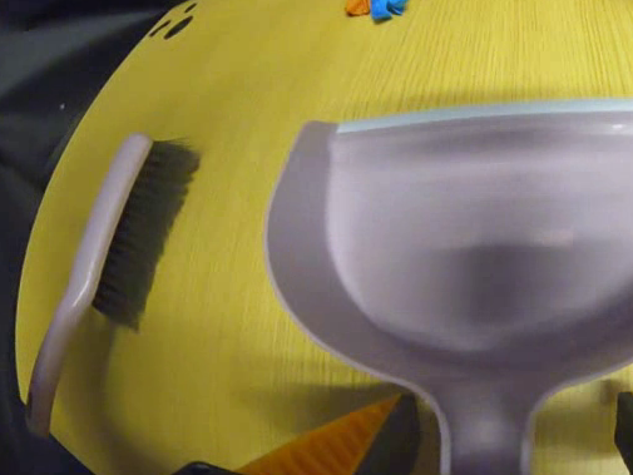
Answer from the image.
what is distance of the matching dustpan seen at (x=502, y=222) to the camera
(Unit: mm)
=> 155
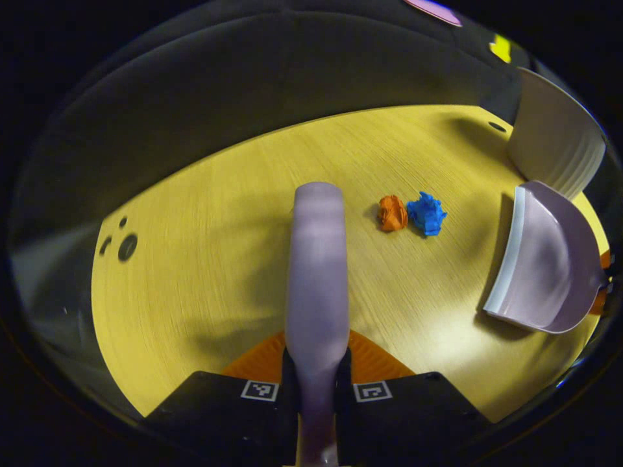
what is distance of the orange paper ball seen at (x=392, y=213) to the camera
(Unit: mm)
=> 189
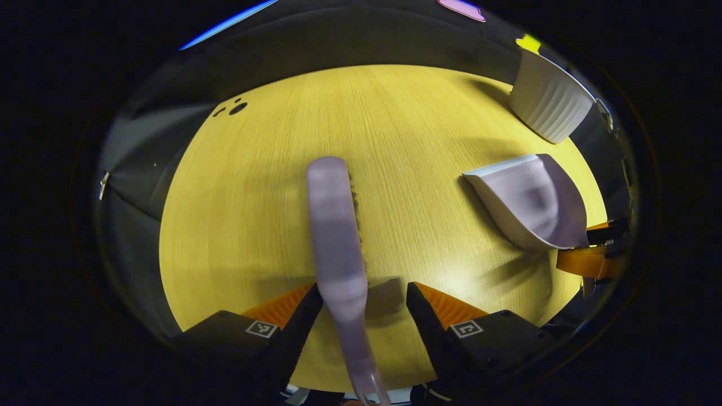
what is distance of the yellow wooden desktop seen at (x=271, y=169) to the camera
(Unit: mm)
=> 208
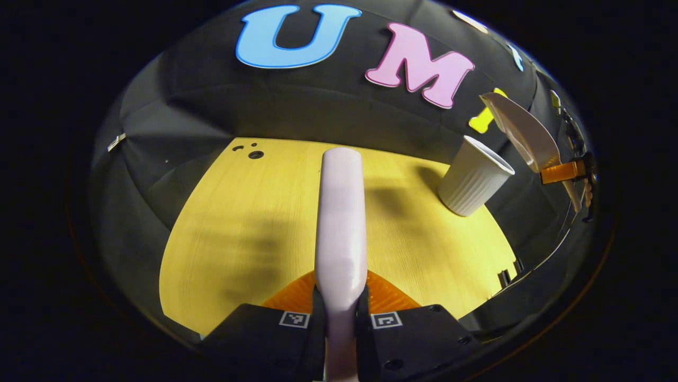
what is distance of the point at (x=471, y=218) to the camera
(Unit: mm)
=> 474
